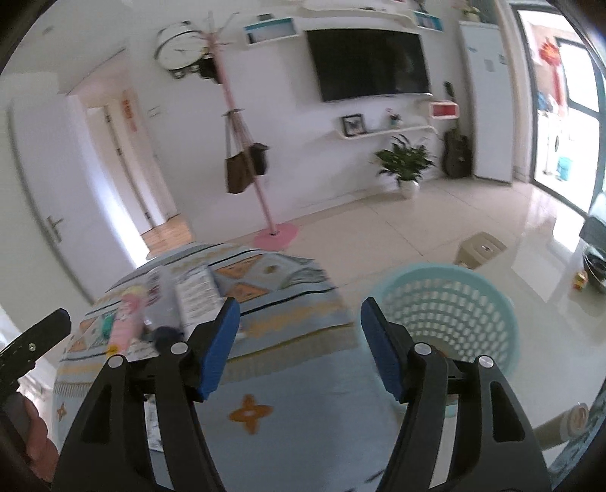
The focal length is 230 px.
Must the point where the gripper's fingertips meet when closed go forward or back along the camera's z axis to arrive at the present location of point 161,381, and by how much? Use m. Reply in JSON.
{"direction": "back", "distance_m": 0.076}

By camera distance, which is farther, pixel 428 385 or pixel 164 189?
pixel 164 189

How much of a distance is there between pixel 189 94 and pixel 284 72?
707 millimetres

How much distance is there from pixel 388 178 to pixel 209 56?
70.28 inches

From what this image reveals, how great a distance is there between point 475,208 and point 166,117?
2.53 meters

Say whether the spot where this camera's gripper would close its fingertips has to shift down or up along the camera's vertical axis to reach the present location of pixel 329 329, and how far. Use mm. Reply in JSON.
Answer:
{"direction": "down", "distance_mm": 51}

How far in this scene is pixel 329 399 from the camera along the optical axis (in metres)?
0.17

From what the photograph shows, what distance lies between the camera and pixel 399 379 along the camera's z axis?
6.4 centimetres

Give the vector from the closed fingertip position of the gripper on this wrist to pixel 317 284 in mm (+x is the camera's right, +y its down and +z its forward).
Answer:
(19, 12, 167)

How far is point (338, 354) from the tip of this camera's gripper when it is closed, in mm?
110

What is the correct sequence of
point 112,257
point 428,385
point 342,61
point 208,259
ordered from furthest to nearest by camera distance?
point 112,257 → point 342,61 → point 208,259 → point 428,385

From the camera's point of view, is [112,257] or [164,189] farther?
[164,189]

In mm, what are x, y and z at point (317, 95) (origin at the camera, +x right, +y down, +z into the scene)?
(110, -1134, 1492)

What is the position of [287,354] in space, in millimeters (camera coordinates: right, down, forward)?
(-15, 110, 219)

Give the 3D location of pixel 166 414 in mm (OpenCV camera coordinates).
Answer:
(-36, 45, 42)

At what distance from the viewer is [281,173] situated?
69.58 inches

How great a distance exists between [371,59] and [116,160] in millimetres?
3264

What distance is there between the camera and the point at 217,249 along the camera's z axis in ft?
1.36

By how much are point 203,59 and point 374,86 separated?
129.5cm

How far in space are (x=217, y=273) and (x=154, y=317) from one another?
0.418 ft

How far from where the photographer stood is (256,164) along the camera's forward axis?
1.47 m

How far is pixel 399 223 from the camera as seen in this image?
1.59 metres

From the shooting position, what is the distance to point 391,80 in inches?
57.35

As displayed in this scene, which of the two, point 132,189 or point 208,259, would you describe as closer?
point 208,259

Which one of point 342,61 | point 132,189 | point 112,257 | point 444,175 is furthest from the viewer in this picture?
point 132,189

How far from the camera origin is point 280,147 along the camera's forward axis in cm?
165.8

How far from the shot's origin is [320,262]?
4.800 feet
